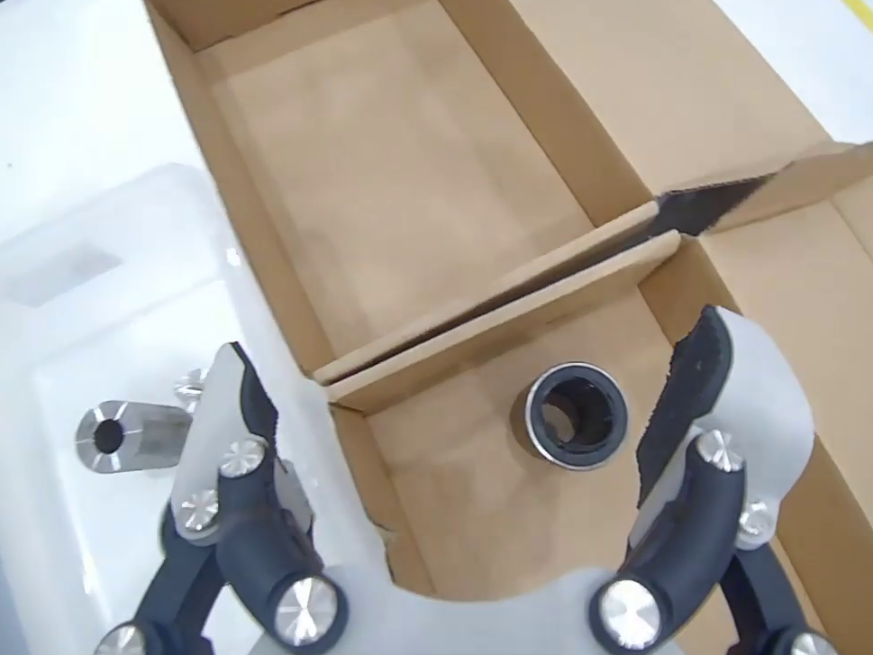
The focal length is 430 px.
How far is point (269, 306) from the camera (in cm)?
21.0
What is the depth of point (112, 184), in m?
0.313
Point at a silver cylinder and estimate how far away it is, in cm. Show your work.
Location: (120, 434)
Endpoints: (131, 470), (134, 402)
Apparent span = √((134 − 131)² + (470 − 402)²) = 68 px
Actual span ≈ 3.6 cm
Depth = focal length × actual span / apparent span = 430 × 3.6 / 68 = 22.8 cm
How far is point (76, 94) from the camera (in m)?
0.332
